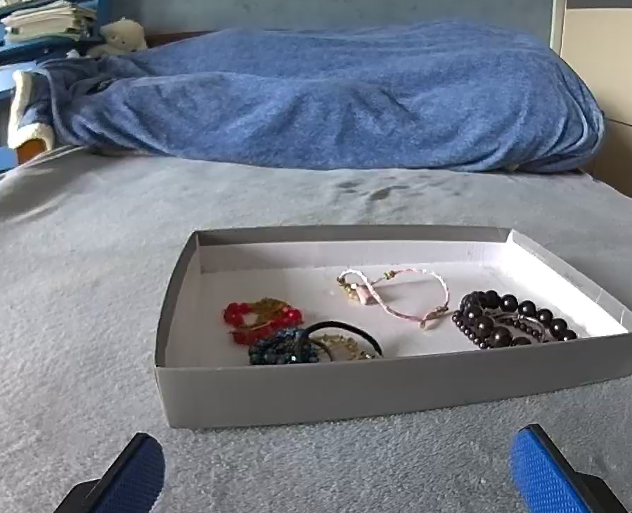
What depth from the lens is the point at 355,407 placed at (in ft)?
0.635

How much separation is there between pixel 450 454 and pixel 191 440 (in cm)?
12.1

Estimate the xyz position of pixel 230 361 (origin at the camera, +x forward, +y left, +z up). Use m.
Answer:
(0.237, 0.049, -0.059)

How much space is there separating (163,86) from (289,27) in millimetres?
855

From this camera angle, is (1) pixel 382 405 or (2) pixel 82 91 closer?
(1) pixel 382 405

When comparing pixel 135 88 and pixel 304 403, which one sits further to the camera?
pixel 135 88

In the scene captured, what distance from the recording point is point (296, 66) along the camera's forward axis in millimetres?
1016

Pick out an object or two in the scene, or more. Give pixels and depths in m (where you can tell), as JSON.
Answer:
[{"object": "shallow grey cardboard tray", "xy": [396, 391], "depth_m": 0.193}, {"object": "pink cord bracelet", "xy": [396, 296]}]

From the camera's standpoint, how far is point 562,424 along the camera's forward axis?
7.51 inches

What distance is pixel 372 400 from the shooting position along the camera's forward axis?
19.3 cm

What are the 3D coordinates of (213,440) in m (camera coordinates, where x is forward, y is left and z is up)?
(0.183, 0.048, -0.083)

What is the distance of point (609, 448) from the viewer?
0.172 metres

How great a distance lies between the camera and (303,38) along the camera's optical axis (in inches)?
41.60

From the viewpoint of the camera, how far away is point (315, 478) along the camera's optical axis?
0.165 meters

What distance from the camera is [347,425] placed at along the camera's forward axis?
0.639 feet

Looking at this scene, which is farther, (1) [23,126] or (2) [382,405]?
(1) [23,126]

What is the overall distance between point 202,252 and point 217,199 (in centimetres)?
21.4

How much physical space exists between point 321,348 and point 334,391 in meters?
0.057
